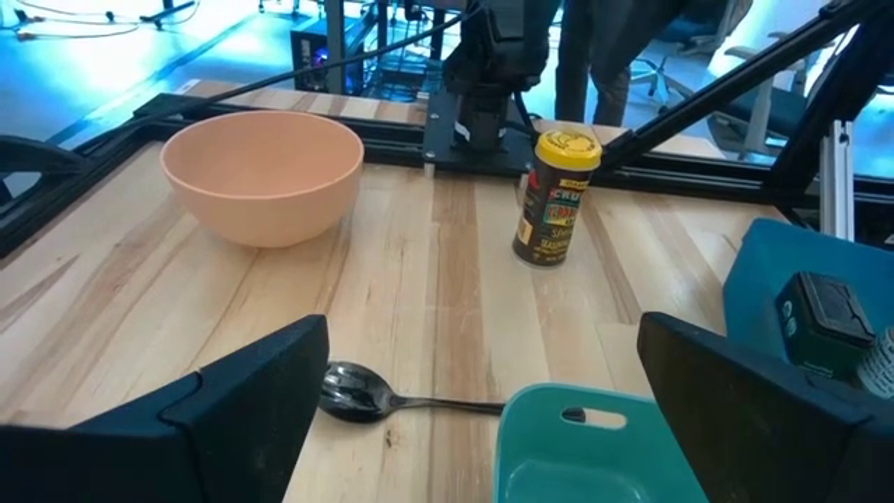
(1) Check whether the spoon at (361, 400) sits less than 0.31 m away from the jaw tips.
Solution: yes
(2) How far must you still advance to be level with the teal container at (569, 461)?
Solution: 9.8 cm
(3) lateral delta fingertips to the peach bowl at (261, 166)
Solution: left: 18.3 cm
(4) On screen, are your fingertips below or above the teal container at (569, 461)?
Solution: above
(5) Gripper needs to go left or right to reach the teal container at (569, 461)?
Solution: right
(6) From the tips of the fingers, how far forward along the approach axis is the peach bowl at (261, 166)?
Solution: 31.8 cm
